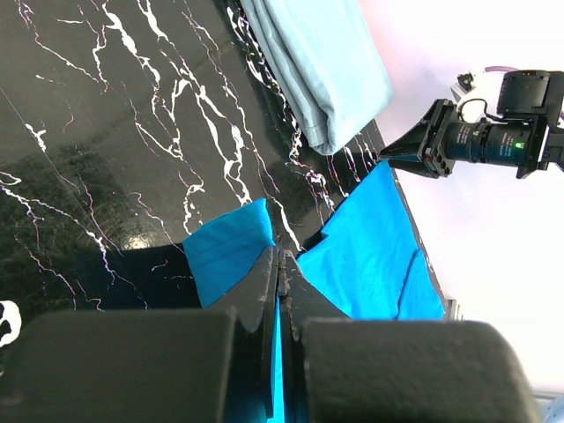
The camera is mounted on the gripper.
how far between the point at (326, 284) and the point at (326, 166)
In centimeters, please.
15.0 cm
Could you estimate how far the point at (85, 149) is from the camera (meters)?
0.206 m
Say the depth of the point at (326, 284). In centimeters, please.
37.3 cm
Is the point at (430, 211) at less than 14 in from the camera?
no
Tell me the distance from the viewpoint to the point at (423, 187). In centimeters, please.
68.2 cm
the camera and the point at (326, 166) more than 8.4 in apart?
yes
